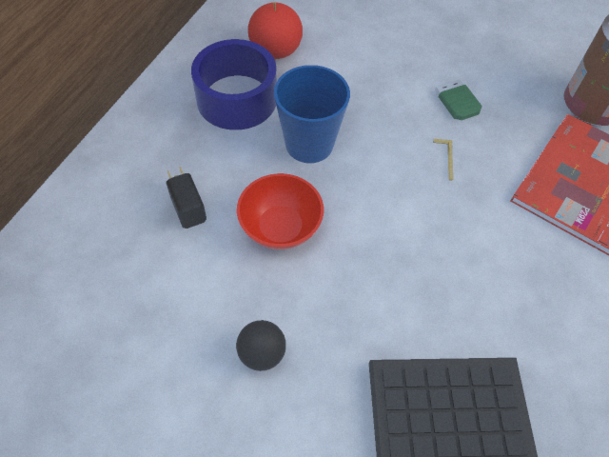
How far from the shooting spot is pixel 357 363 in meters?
0.532

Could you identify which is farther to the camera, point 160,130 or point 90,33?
point 90,33

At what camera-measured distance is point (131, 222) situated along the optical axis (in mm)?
602

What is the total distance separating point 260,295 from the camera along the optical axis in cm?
56.3

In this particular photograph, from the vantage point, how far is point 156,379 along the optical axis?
519 mm

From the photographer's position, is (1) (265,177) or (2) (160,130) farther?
(2) (160,130)

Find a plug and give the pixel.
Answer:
(459, 100)

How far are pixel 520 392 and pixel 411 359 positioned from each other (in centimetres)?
9.5

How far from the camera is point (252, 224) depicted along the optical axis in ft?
1.947

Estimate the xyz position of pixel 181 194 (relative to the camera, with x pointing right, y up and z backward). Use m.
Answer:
(-0.120, 0.033, -0.579)

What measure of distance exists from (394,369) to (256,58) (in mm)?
380

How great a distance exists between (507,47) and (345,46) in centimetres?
20.5

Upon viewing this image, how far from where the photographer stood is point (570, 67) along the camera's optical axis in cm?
73.4

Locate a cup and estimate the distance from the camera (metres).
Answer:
(311,102), 0.644 metres

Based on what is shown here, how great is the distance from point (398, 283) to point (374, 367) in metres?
0.095

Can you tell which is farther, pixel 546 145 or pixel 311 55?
pixel 311 55

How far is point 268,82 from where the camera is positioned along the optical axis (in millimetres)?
641

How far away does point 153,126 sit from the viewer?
66.8 cm

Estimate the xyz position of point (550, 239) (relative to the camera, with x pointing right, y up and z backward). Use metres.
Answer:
(0.250, -0.011, -0.604)
